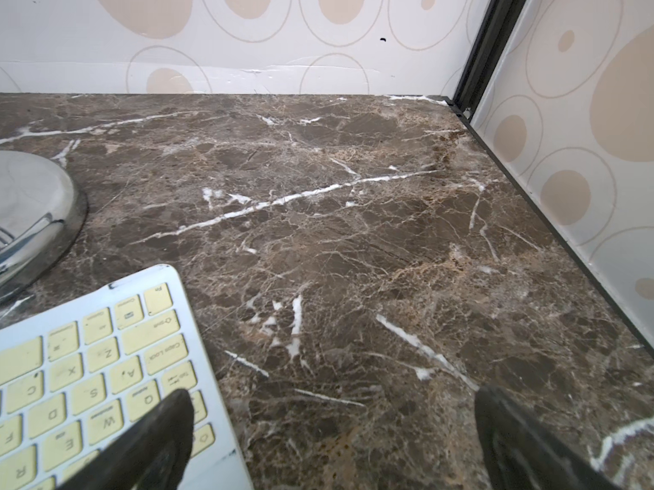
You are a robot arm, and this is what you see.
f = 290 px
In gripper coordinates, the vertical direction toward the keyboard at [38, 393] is down.
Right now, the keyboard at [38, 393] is 159 mm from the gripper tips.
